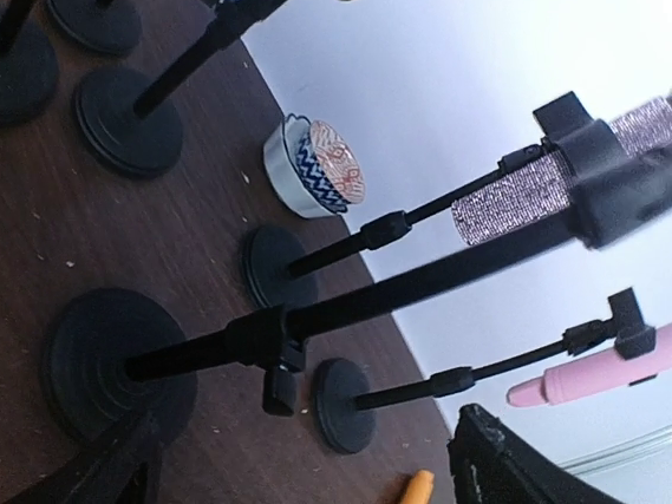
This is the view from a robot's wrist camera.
Question: TCP to the clip stand at (135, 135), side/vertical/depth components, in centimeters?
Answer: You'd move 13.6 cm left, 2.8 cm up and 23.9 cm forward.

